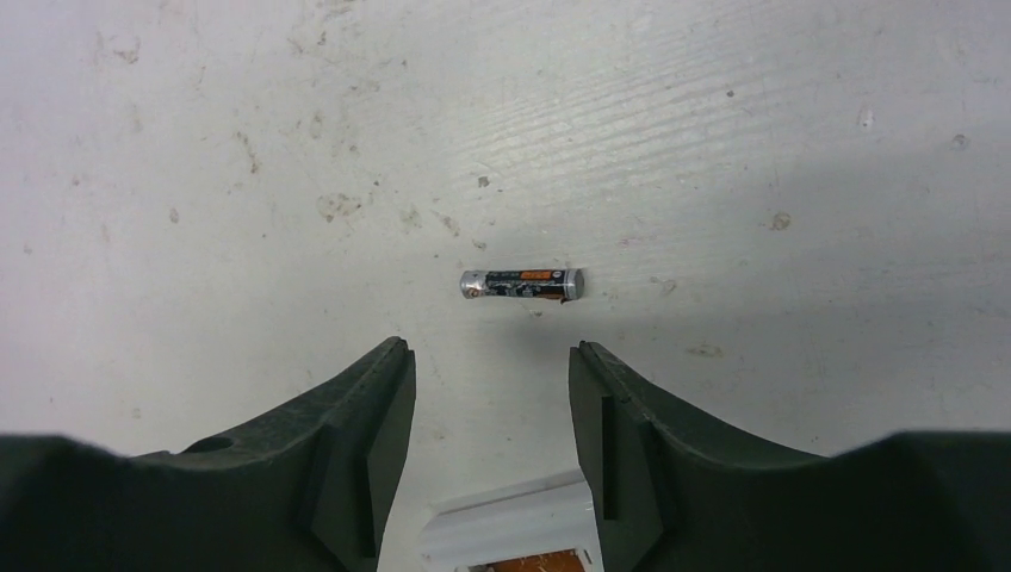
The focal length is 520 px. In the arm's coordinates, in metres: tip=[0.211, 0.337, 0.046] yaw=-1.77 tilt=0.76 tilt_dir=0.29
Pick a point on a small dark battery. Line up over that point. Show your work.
Small dark battery: pixel (552, 285)
Going straight down, the gripper lands at: (536, 315)
Offset right in the picture ≈ 0.009 m
Offset up in the picture ≈ 0.013 m
Picture right, in the arm's axes = (cos(yaw), sin(yaw)) = (cos(-1.77), sin(-1.77)) = (-0.198, -0.980)
Picture up, in the arm's axes = (-sin(yaw), cos(yaw)) = (0.980, -0.198)
Move = offset right · picture right + offset up · picture up = 0.009 · (-0.198, -0.980) + 0.013 · (0.980, -0.198) = (0.011, -0.011) m
New position = tip + move = (0.211, 0.337) + (0.011, -0.011) = (0.222, 0.326) m
Distance to move = √(0.011² + (-0.011)²) = 0.016 m
Lined up already (within 0.02 m)? 0.016 < 0.02, so yes
